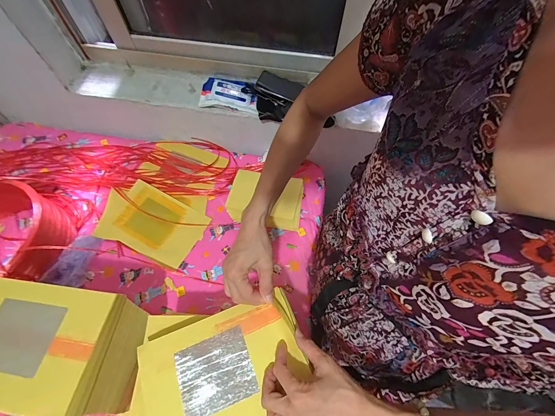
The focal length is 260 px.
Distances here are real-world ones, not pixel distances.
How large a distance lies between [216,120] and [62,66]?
1.433ft

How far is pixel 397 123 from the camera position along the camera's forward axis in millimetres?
239

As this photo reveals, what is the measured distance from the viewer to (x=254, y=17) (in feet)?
3.443

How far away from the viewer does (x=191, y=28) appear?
3.410 feet

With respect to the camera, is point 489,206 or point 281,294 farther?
point 281,294

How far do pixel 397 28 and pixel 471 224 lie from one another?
0.193m

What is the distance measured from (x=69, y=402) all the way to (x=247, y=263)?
28.9 cm

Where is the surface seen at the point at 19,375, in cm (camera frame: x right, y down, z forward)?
(-34.9, 22.7, 35.7)

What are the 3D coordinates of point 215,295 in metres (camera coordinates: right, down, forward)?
(-0.140, 0.198, 0.596)

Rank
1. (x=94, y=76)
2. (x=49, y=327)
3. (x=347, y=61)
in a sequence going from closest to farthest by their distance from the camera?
1. (x=347, y=61)
2. (x=49, y=327)
3. (x=94, y=76)

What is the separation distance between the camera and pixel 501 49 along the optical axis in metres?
0.174

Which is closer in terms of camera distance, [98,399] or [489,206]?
[489,206]

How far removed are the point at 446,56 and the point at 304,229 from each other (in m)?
0.500

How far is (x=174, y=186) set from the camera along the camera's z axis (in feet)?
2.348

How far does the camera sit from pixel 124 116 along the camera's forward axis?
760 millimetres

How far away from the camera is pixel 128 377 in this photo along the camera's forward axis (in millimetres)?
444

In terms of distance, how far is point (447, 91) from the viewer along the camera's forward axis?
0.661ft

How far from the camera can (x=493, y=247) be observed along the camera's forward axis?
0.181 meters

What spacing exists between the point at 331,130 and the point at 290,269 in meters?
0.350

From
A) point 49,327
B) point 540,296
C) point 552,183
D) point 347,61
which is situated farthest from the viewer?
point 49,327

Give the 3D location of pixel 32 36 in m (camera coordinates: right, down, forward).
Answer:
(-0.581, -0.406, 0.626)

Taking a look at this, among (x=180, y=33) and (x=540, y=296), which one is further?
(x=180, y=33)

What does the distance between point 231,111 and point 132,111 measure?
29.8cm
